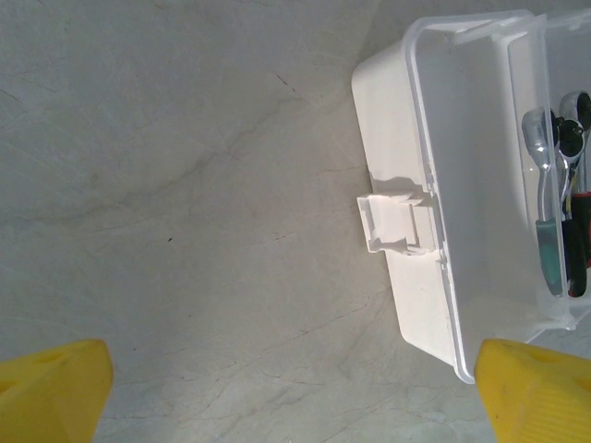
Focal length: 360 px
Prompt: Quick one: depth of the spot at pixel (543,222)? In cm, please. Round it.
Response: ~28 cm.

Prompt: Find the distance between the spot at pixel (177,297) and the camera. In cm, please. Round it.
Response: ~24 cm.

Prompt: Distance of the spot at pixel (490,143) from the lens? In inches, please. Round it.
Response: ~13 in.

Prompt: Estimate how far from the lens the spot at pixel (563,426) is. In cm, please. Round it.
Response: ~7 cm.

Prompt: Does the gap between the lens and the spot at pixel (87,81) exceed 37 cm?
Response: No.

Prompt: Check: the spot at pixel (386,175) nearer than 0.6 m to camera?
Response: Yes.

